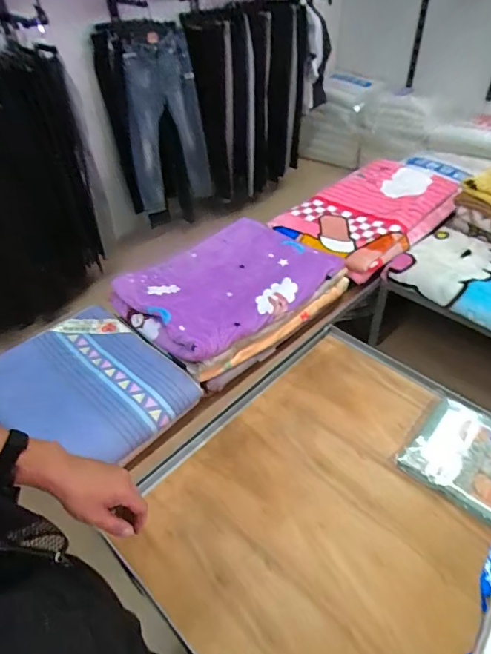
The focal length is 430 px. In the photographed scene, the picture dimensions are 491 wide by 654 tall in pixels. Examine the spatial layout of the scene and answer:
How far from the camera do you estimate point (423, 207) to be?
5.740 feet

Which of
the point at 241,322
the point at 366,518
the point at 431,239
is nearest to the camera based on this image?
the point at 366,518

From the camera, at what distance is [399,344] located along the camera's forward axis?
1841 mm

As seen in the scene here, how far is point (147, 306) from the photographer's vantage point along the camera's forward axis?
1.28 meters

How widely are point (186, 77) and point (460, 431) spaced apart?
184.3 cm

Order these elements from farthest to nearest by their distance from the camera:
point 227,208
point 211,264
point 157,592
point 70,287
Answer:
point 227,208, point 70,287, point 211,264, point 157,592

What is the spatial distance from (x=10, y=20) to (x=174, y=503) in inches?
64.38

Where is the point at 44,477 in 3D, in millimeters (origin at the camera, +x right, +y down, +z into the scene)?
(-242, 182, 513)

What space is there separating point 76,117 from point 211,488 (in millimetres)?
1463

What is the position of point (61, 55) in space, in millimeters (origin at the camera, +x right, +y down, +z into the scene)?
(-644, -954, 1497)

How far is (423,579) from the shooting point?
0.92 meters

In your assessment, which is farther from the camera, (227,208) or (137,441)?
(227,208)

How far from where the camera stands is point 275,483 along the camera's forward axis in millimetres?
1101

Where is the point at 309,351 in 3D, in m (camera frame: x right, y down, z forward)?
(0.211, 0.082, 1.406)

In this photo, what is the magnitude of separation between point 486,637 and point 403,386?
632 millimetres

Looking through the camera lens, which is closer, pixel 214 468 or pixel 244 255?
pixel 214 468

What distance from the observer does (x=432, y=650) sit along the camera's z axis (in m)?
0.83

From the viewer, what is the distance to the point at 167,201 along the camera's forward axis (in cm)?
253.2

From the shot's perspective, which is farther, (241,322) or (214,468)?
(241,322)

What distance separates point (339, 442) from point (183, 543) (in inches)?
18.45

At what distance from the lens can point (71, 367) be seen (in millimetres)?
1189

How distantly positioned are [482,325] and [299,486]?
0.81 meters

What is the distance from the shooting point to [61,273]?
2.09 m
